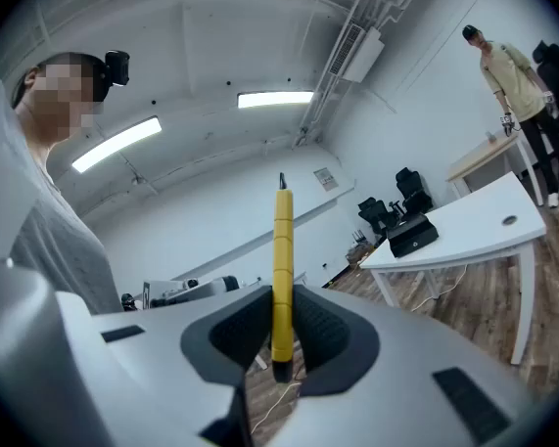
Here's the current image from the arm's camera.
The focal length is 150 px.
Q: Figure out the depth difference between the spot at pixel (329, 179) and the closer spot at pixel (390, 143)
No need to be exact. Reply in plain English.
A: Approximately 1.0 m.
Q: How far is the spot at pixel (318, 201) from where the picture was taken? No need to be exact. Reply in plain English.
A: Looks like 2.8 m.
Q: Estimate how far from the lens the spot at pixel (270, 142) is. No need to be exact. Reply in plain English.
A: Roughly 2.4 m from the viewpoint.
